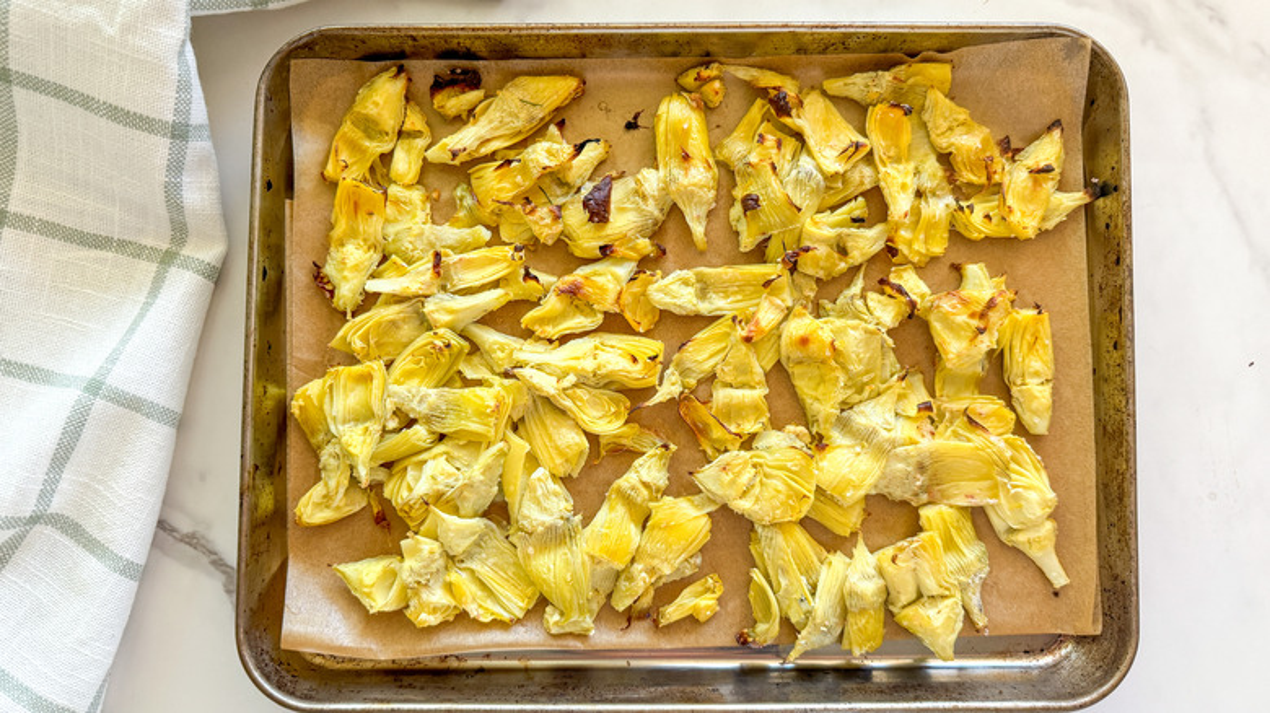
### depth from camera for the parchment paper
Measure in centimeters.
48.9 cm

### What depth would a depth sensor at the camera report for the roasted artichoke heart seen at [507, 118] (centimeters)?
48.2 cm

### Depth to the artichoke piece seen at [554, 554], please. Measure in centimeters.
47.0 cm

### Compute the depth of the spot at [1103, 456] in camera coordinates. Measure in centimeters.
48.5 cm

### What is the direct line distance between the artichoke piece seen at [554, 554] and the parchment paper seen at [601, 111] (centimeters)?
16.8 cm

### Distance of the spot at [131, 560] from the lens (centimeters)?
48.7 cm

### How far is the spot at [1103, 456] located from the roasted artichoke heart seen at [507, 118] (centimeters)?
25.8 cm

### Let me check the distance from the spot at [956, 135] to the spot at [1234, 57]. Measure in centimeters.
13.4 cm

